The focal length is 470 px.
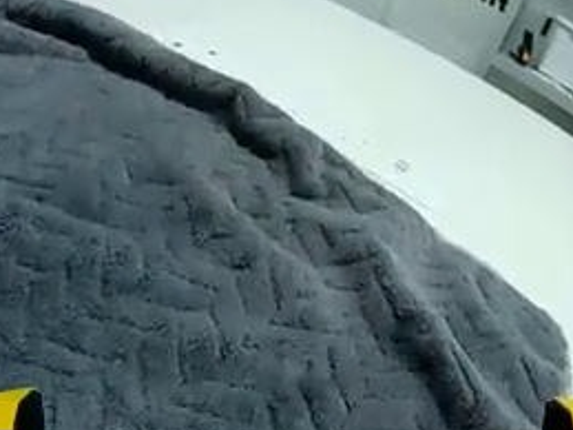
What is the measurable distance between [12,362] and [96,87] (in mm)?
208

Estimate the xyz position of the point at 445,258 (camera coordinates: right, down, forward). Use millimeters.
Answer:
(94, 27, 265)

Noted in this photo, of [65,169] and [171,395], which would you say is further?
[65,169]

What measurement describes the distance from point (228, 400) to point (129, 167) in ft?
0.438

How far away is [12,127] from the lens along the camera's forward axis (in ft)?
0.722

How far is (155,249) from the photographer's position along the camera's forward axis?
7.66 inches

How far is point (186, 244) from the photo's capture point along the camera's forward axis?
204 mm

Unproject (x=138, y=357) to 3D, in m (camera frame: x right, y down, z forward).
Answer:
(-0.051, 0.050, 0.151)

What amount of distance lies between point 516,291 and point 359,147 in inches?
6.56

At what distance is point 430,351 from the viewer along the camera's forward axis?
196mm

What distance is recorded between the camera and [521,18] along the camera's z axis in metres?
2.004

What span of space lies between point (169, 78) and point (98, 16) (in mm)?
88

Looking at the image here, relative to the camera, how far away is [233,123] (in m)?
0.292

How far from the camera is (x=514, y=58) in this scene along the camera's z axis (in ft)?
5.780

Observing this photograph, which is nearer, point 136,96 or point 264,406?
point 264,406

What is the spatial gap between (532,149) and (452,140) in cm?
18.5

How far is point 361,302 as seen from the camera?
0.212m

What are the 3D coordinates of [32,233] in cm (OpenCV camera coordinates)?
(-10.5, 0.9, 17.2)

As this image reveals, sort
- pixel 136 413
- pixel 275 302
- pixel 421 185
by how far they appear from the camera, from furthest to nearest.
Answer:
pixel 421 185
pixel 275 302
pixel 136 413

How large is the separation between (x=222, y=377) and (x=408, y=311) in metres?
0.097

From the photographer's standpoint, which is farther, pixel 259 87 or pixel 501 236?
pixel 259 87

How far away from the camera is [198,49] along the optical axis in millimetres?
416

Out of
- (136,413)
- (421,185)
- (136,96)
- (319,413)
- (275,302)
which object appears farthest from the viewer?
(421,185)
